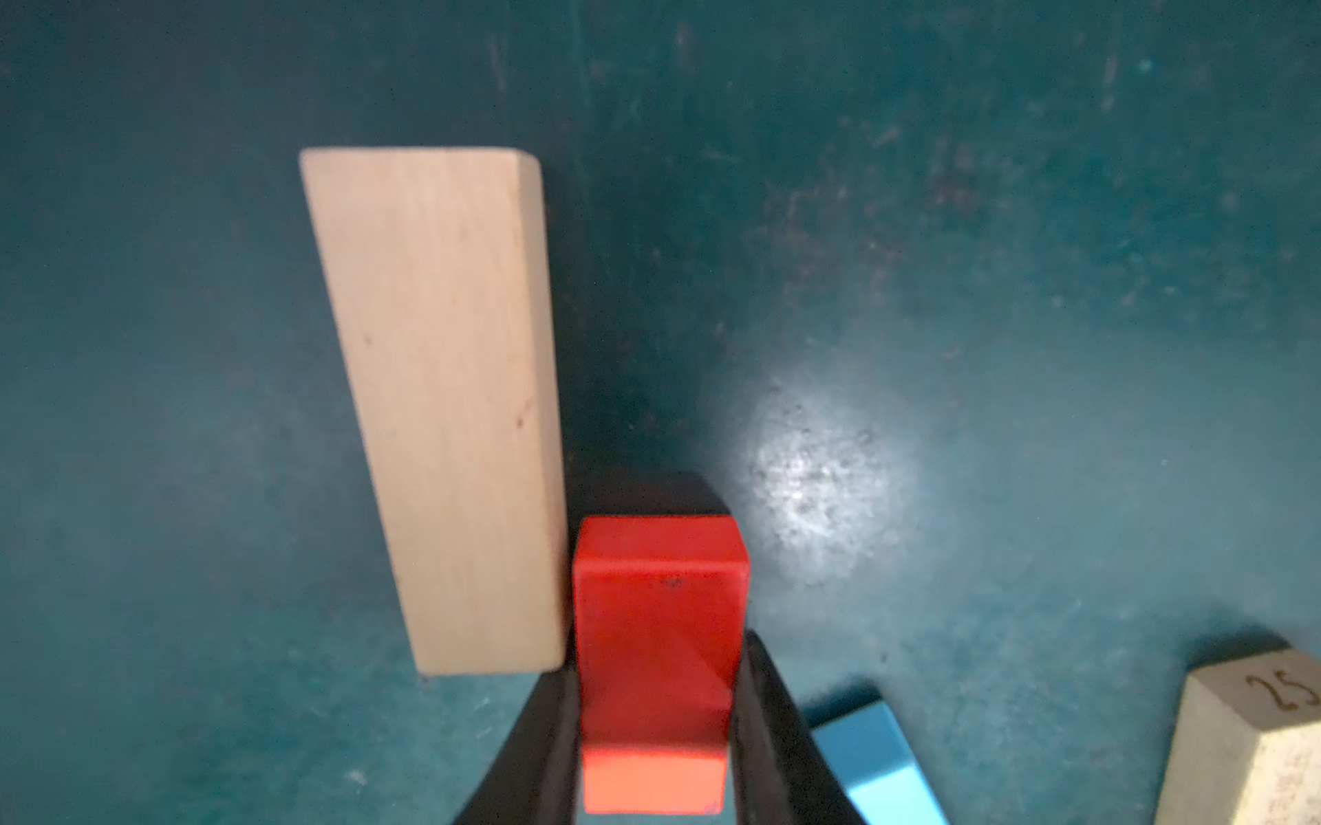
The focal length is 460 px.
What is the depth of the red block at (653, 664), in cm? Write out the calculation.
True span ≈ 2.7 cm
Edges: (576, 664), (738, 664)
Apparent span = 738 - 576 = 162 px
Depth = focal length × true span / apparent span = 460 × 2.7 / 162 = 7.7 cm
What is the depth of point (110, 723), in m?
0.096
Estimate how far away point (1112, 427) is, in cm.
7.8
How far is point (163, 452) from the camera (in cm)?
7.6
